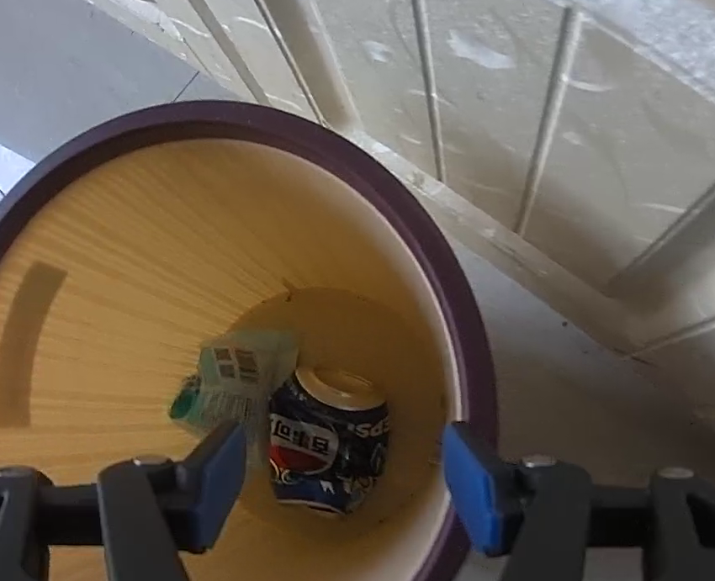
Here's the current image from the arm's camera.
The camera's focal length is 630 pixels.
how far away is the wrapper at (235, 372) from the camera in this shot Its depth is about 435 mm.
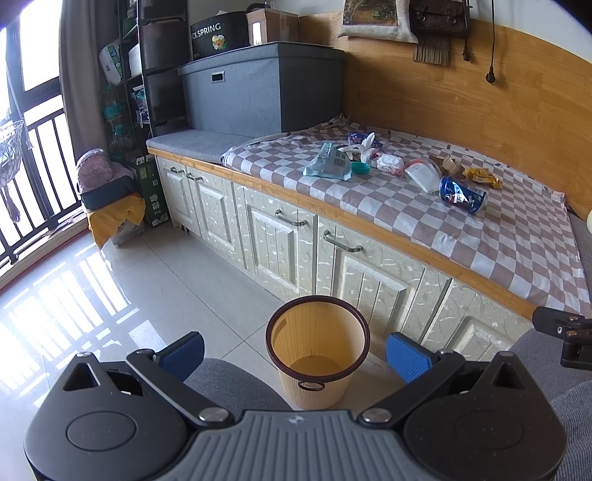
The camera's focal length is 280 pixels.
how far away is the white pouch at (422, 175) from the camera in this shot Its depth is about 569 mm.
